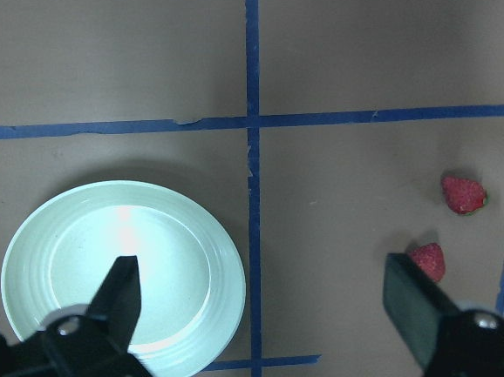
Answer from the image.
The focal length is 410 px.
Which side should I shove the plate at (63,251) from, right or left, so it slides out of the frame across the closer side edge? Answer: right
Sideways bump of the strawberry at (466,194) with the gripper: trailing edge is left or right, camera view? Answer: left
Pulling the strawberry at (466,194) to centre it in the picture: is the trailing edge its left or right side? Answer: right
